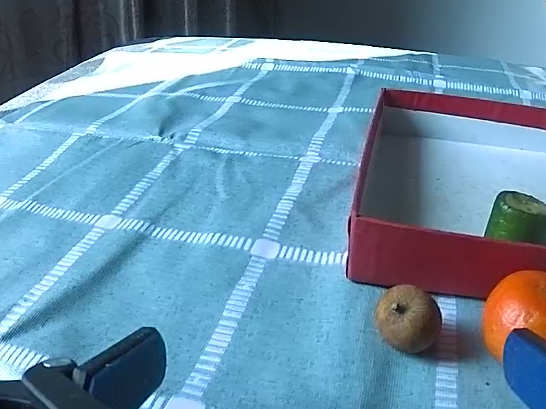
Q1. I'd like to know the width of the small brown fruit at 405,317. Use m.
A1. 0.025

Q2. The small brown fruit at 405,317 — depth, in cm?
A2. 17.9

